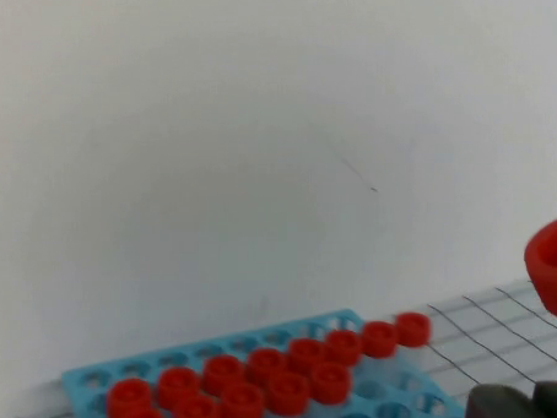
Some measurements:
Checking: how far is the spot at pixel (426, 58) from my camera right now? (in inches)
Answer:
26.3 in
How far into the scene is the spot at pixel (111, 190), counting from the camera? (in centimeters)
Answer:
56.5 cm
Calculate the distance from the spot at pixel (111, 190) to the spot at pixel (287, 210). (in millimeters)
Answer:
164 mm
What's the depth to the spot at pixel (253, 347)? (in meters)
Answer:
0.624 m
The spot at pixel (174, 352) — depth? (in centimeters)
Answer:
60.8 cm
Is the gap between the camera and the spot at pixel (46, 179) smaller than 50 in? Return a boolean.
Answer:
True
